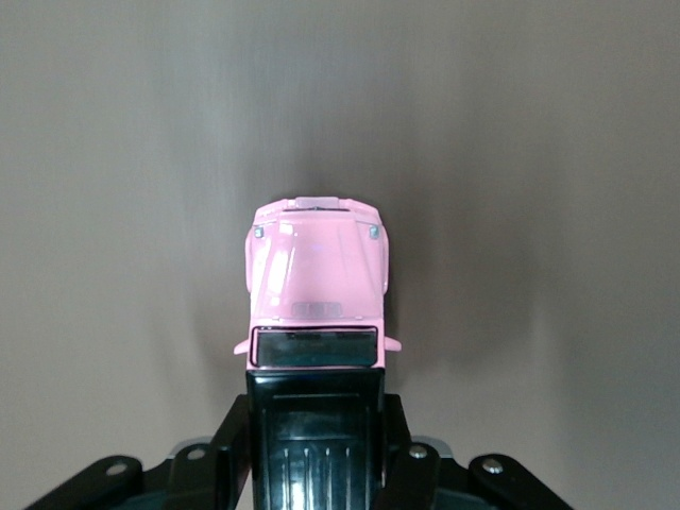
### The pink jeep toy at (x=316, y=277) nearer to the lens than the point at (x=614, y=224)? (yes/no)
Yes

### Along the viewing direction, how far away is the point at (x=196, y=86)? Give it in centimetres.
15.1 cm

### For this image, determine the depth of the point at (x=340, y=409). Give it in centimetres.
13.0 cm

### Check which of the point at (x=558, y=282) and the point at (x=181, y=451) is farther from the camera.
The point at (x=558, y=282)

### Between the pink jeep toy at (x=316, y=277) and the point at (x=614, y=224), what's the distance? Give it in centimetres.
12.3 cm

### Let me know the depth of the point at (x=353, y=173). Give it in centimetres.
15.8 cm

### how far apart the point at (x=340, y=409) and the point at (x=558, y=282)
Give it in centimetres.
10.4 cm

